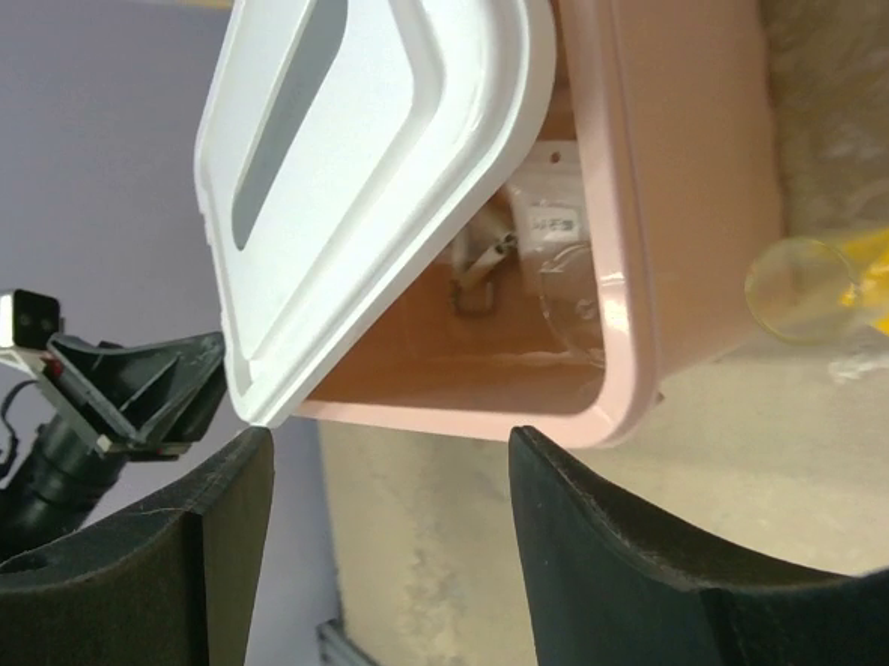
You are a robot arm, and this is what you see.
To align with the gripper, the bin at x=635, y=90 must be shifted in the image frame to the left.
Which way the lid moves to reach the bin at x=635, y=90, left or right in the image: right.
